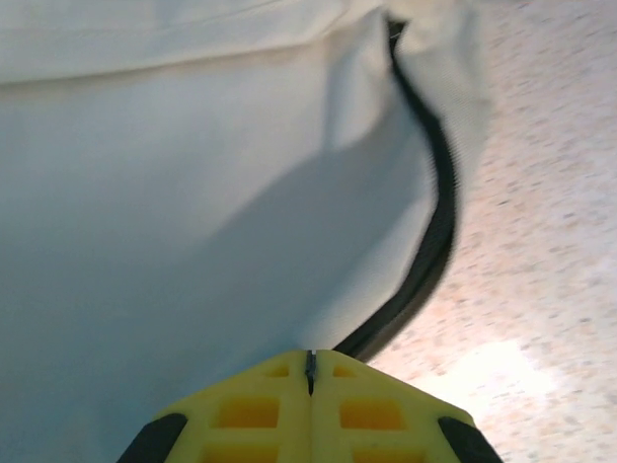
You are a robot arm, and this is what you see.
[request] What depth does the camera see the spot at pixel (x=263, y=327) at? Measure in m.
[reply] 0.168
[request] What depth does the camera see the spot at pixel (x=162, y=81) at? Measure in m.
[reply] 0.179
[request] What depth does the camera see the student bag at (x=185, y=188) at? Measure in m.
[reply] 0.182
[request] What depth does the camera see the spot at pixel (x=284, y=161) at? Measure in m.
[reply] 0.189
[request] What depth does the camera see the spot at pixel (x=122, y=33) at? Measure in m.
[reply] 0.177
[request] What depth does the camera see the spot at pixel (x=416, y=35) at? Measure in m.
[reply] 0.202
